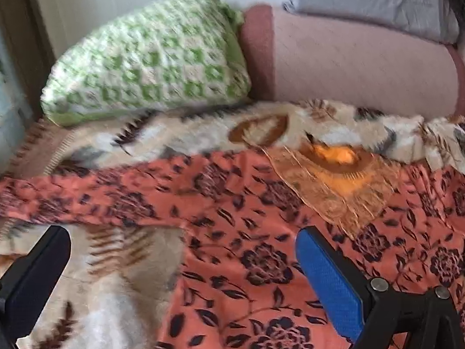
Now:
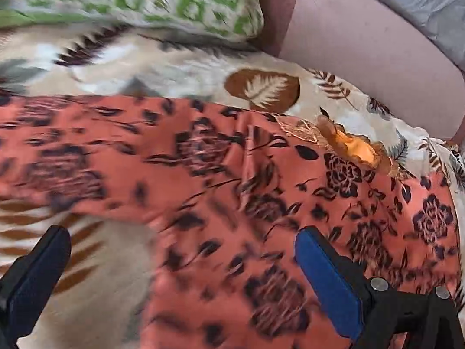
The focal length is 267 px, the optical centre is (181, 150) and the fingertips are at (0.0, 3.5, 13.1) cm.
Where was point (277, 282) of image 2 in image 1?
[266, 252]
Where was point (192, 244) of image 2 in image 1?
[205, 234]
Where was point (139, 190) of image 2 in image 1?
[173, 210]
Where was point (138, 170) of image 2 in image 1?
[172, 199]
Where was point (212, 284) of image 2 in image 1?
[219, 254]
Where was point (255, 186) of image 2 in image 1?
[249, 197]
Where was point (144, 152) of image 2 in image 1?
[176, 189]
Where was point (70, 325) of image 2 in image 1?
[136, 280]
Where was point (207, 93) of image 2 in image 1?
[216, 146]
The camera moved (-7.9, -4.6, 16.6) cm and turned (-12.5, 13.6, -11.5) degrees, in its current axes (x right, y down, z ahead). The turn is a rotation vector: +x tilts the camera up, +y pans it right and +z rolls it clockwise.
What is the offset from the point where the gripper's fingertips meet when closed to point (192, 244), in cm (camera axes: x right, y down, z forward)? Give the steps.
In image 1: (205, 234)
Lens distortion: small
Corrected for the turn = (205, 234) rotated by (12.5, -13.6, 11.5) degrees = (131, 171)
Parallax in y = 171 - 244 = -73 px
Pixels from centre = 171 - 150 = 21 px
Depth = (focal length * move down - pixels from centre * move ahead) / parallax = (267 * (-4.6) - 21 * 16.6) / (-73) = (-1228.2 - 348.6) / (-73) = -1576.8 / (-73) = 21.6 cm
Right of the camera ~ 0.9 cm
Down from the camera ~ 7.9 cm
Offset = (right, down, depth) - fingertips = (0.9, 7.9, 21.6) - (0.0, 3.5, 13.1) = (0.9, 4.4, 8.5) cm
Between the fingers? no
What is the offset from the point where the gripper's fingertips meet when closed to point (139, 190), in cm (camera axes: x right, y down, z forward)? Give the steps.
In image 1: (173, 210)
Lens distortion: small
Corrected for the turn = (173, 210) rotated by (12.5, -13.6, 11.5) degrees = (103, 143)
Parallax in y = 143 - 190 = -47 px
Pixels from centre = 143 - 150 = -7 px
Depth = (focal length * move down - pixels from centre * move ahead) / parallax = (267 * (-4.6) - (-7) * 16.6) / (-47) = (-1228.2 - (-116.2)) / (-47) = -1112 / (-47) = 23.7 cm
Right of the camera = (x - centre x) * depth / focal length = (139 - 181) * 23.7 / 267 = -3.7 cm
Down from the camera = (y - centre y) * depth / focal length = (190 - 150) * 23.7 / 267 = 3.6 cm
Offset = (right, down, depth) - fingertips = (-3.7, 3.6, 23.7) - (0.0, 3.5, 13.1) = (-3.7, 0.1, 10.6) cm
Between the fingers? no
